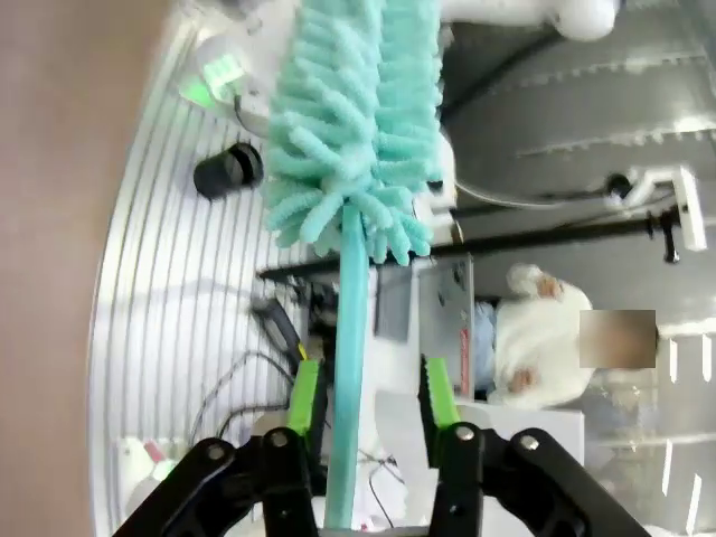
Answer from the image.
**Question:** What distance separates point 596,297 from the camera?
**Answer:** 226.8 cm.

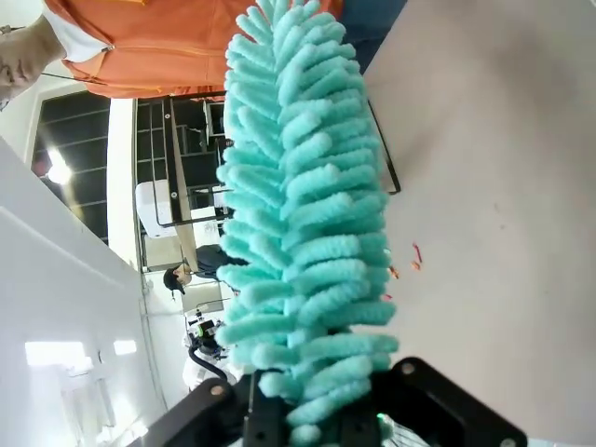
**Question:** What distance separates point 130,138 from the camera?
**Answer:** 569.1 cm.

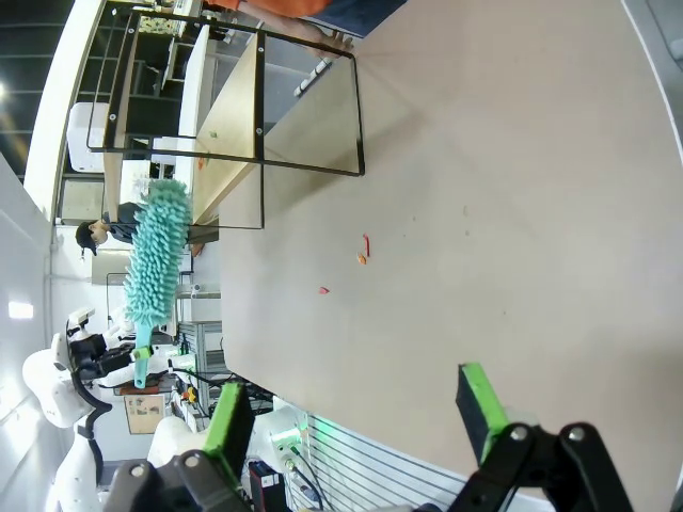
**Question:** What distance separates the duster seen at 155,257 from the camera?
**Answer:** 63.8 cm.

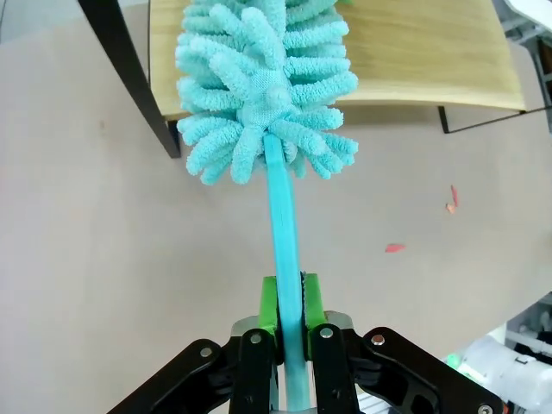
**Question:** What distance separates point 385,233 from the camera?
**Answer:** 41.5 cm.

